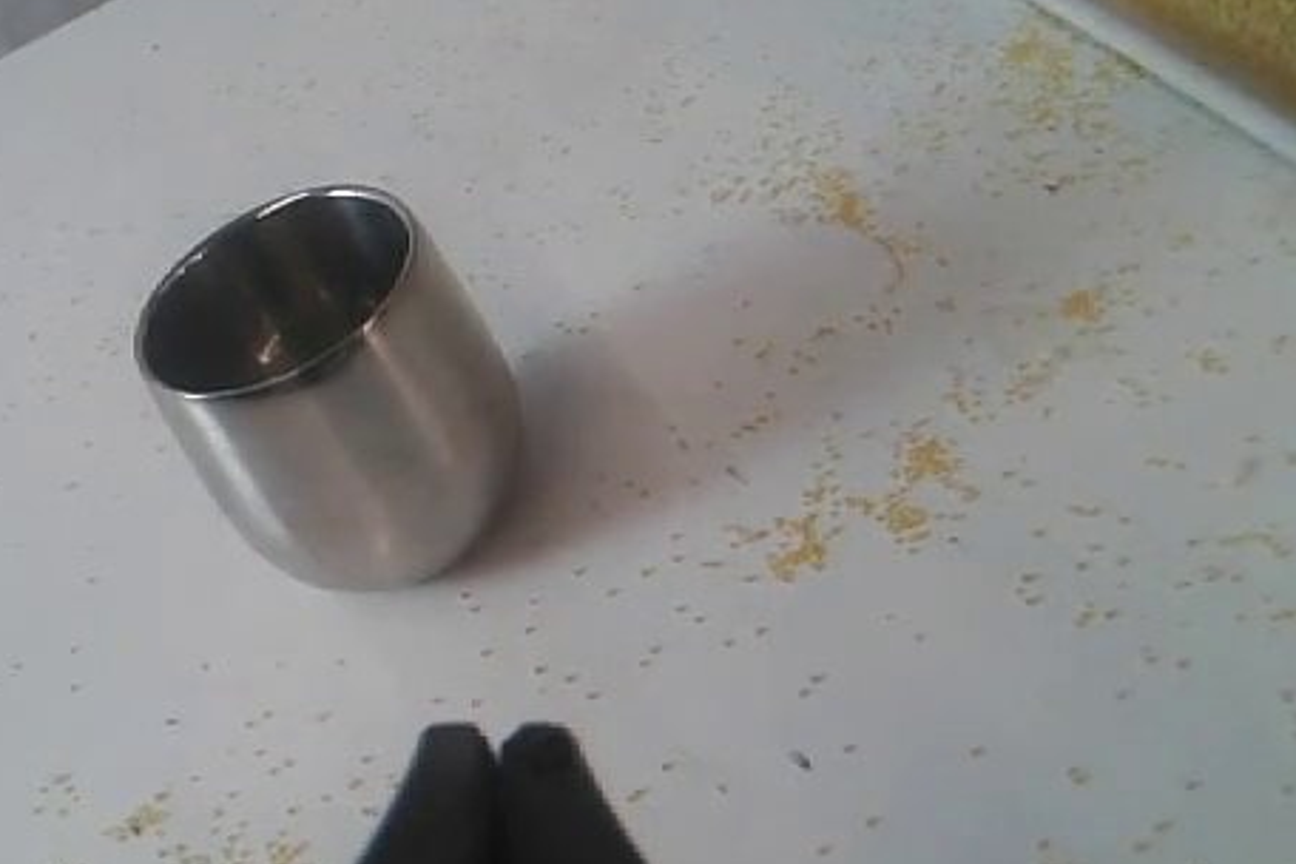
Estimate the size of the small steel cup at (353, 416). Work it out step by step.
Actual size: about 9.3 cm
Edges: (231, 222), (447, 566)
Size in pixels = sqrt((447 - 231)^2 + (566 - 222)^2) = 406 px
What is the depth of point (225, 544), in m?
0.365
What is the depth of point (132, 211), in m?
0.518
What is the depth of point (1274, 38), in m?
0.353
